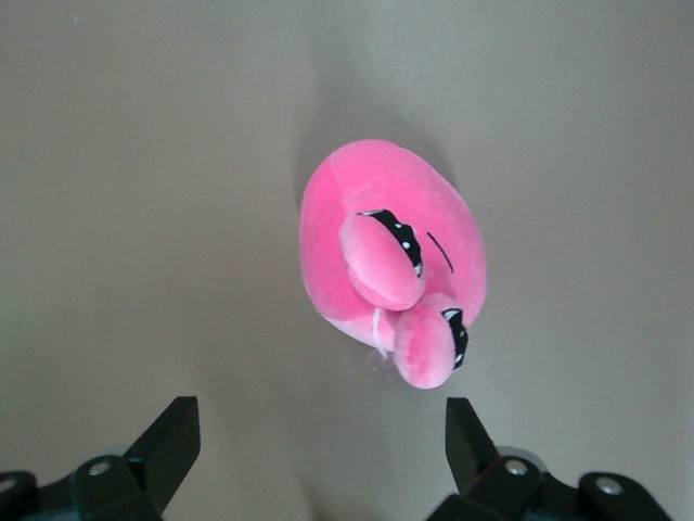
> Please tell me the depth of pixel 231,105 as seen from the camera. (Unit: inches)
15.8 inches
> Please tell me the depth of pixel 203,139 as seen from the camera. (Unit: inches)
16.2 inches
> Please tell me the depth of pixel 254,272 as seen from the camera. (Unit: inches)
17.3 inches
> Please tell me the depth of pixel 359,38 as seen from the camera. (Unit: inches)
14.8 inches
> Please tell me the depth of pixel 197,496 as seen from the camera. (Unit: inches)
20.5 inches
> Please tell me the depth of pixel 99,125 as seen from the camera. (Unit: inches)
16.6 inches
